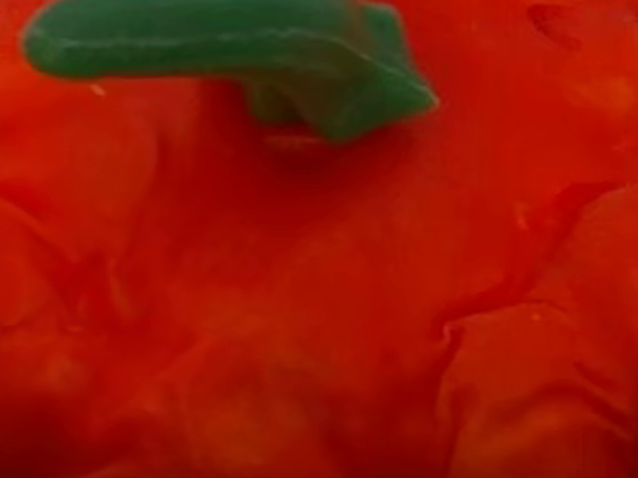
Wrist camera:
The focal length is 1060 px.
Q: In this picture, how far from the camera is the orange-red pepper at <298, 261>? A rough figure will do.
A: About 7 cm.
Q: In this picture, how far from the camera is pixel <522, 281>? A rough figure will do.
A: About 7 cm.
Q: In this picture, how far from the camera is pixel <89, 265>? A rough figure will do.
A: About 7 cm.
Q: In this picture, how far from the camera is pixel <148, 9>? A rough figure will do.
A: About 6 cm.
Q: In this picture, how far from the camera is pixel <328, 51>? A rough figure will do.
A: About 6 cm.
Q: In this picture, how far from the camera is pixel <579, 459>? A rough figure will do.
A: About 7 cm.
